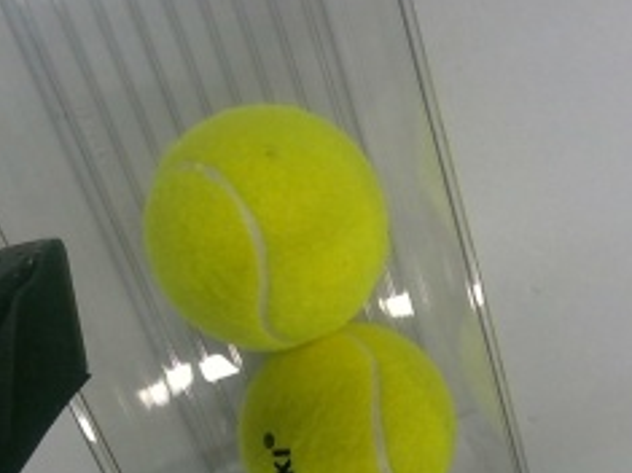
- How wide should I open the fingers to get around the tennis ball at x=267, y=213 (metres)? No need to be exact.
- 0.06 meters
